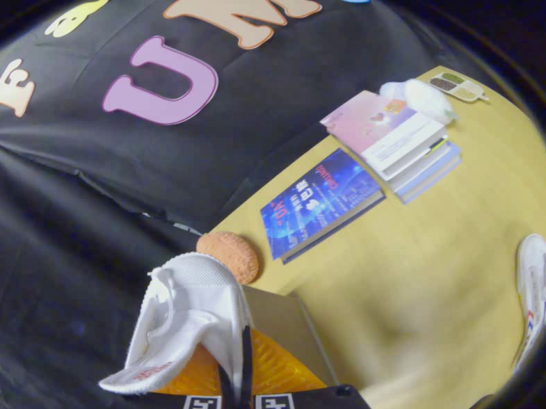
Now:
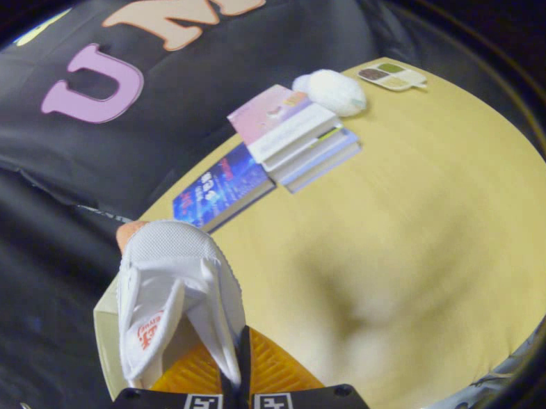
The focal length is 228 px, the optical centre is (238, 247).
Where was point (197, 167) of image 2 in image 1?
[282, 175]
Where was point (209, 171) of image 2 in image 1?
[304, 179]
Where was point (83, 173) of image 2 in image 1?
[152, 179]
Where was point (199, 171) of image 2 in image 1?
[290, 179]
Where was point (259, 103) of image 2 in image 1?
[355, 109]
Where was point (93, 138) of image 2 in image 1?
[163, 141]
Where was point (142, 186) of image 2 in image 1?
[216, 195]
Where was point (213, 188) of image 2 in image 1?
[315, 197]
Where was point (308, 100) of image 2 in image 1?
[409, 108]
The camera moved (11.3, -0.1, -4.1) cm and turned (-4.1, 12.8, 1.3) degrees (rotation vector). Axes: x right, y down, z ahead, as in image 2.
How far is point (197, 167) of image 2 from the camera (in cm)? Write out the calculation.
In image 1: (282, 175)
Lens distortion: too large to triangulate
Depth ≈ 65.7 cm
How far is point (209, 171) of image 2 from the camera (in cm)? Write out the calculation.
In image 1: (304, 179)
Lens distortion: too large to triangulate
Depth ≈ 53.5 cm
